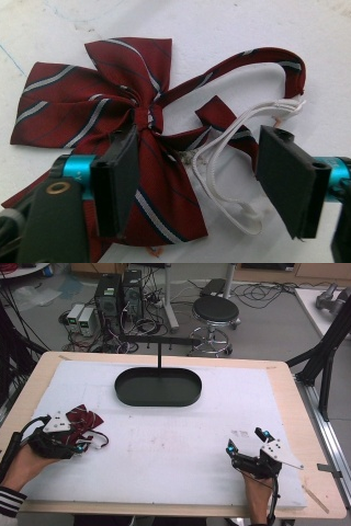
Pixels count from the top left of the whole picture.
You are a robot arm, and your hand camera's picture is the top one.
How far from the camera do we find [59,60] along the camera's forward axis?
0.183 meters

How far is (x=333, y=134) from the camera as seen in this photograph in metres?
0.131

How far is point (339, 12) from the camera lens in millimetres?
159

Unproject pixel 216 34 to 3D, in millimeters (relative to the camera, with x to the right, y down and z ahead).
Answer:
(29, -69, 168)

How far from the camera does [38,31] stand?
19.8cm

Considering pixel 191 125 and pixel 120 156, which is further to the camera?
pixel 191 125

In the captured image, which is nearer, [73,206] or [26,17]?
[73,206]

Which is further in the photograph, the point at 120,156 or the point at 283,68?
the point at 283,68

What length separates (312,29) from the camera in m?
0.158

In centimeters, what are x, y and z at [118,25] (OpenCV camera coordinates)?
(-4.4, -8.3, 18.6)

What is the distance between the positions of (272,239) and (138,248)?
0.069 m

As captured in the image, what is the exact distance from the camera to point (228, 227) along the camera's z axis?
123 mm

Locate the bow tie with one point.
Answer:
(106, 126)

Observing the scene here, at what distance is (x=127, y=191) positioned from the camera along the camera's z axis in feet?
0.273

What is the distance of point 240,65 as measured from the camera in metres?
0.148

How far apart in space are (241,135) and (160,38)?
92 mm

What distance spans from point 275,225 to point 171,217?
53 millimetres

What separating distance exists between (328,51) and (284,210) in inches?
4.72
